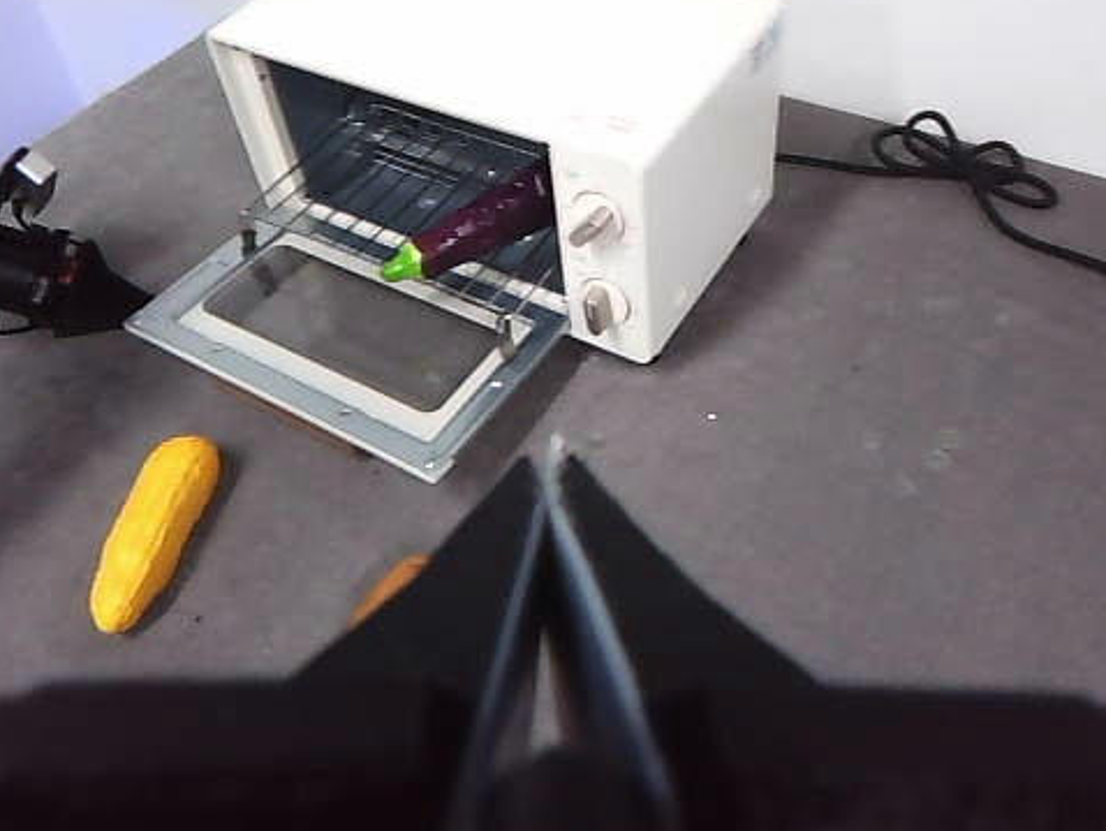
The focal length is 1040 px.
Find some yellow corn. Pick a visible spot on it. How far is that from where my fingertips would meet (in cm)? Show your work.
Where the fingertips would meet: at (550, 480), depth ≈ 13.4 cm
Yellow corn: at (156, 531), depth ≈ 64.6 cm
Forward = object depth − fingertip depth = 64.6 − 13.4 = 51.2 cm
Right of the fingertips ≈ -24.3 cm
Down from the fingertips ≈ 13.0 cm
Total distance = √(forward² + right² + down²) = √(51.2² + (-24.3)² + 13.0²) = 58.1 cm
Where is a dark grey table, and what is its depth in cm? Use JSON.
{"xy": [903, 422], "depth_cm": 69.7}
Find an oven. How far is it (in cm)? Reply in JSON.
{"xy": [510, 28], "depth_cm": 70.8}
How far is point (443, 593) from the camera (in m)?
0.092
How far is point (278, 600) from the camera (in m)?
0.643
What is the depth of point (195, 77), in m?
1.077
